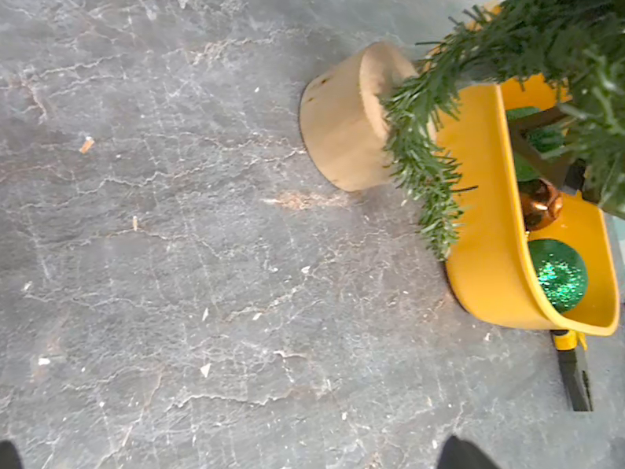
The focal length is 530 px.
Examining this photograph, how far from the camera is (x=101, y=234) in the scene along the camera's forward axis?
0.225 m

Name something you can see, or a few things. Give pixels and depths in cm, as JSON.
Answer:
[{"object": "shiny copper bauble", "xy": [539, 201], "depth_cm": 48.5}]

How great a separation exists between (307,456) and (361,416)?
5.1 centimetres

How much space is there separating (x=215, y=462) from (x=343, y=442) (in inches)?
3.58

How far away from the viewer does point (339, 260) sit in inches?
13.69

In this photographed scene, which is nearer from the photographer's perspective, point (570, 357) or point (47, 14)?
point (47, 14)

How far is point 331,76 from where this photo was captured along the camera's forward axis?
342mm

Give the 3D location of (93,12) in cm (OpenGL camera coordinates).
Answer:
(-11.2, 10.5, -25.1)

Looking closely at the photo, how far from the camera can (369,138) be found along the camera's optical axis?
320mm

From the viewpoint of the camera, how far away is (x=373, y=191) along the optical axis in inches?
15.60

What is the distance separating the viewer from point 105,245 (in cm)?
22.5

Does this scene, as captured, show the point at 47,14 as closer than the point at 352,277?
Yes

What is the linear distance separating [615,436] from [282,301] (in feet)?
1.582

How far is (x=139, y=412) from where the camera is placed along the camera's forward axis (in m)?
0.218

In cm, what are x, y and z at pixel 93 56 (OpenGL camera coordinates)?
(-10.9, 8.3, -24.5)

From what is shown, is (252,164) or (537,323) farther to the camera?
(537,323)

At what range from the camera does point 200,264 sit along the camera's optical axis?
0.262 metres

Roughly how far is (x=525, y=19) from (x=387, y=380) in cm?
20.7
